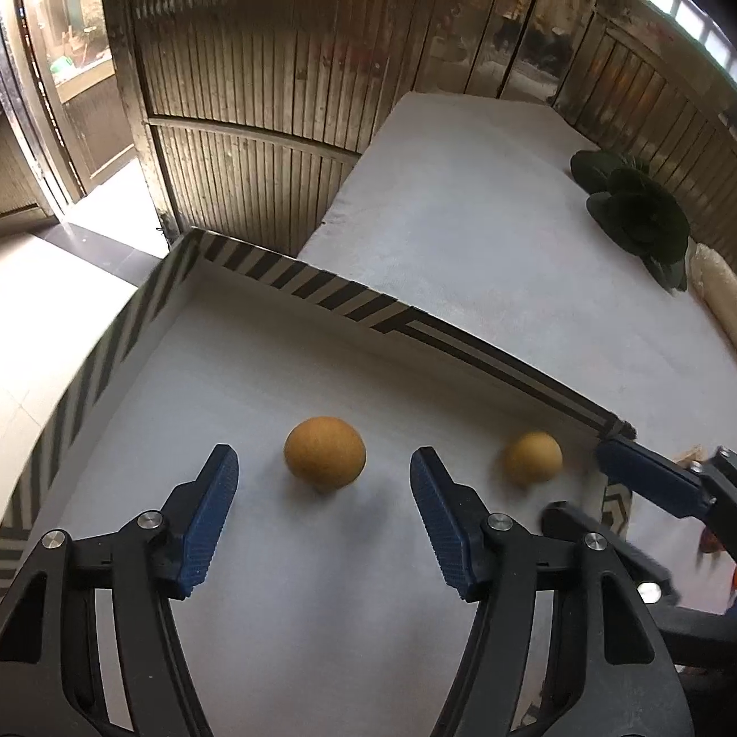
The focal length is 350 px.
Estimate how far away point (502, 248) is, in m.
0.196
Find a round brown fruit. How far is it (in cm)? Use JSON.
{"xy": [322, 451], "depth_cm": 11.2}
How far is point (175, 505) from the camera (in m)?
0.084
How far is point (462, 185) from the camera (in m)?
0.221
